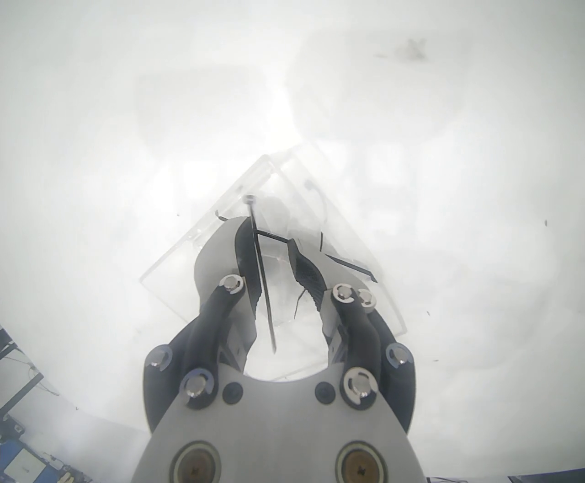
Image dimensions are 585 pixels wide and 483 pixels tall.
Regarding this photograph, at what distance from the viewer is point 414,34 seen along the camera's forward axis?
82 millimetres

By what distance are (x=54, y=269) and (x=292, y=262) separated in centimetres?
23.8

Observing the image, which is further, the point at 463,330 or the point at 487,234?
the point at 463,330

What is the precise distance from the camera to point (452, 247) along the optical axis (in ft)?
0.381

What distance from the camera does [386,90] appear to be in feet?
0.305

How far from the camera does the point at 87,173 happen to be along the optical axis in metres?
0.142

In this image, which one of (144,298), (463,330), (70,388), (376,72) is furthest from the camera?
(70,388)

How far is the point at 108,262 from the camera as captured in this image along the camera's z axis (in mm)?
175

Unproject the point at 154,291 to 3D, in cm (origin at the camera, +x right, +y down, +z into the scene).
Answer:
(-10.7, 4.1, 17.8)

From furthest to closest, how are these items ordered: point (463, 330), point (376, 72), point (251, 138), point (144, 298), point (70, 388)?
point (70, 388)
point (144, 298)
point (463, 330)
point (251, 138)
point (376, 72)

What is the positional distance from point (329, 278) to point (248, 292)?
0.038 m

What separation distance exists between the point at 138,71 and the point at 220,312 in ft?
0.430

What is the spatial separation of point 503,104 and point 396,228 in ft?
0.231

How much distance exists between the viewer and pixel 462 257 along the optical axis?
4.62 inches

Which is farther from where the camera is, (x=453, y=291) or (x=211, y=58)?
(x=453, y=291)

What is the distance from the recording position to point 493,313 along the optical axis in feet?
0.419

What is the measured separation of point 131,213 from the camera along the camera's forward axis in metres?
0.149

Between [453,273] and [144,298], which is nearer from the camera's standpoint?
[453,273]

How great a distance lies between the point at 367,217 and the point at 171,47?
131 millimetres

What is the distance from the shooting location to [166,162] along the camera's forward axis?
0.128m

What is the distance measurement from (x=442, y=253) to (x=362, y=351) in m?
0.085

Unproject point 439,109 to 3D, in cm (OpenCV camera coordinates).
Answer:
(6.9, -5.8, 9.2)

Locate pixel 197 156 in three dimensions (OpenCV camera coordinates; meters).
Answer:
(-0.049, -0.048, 0.122)
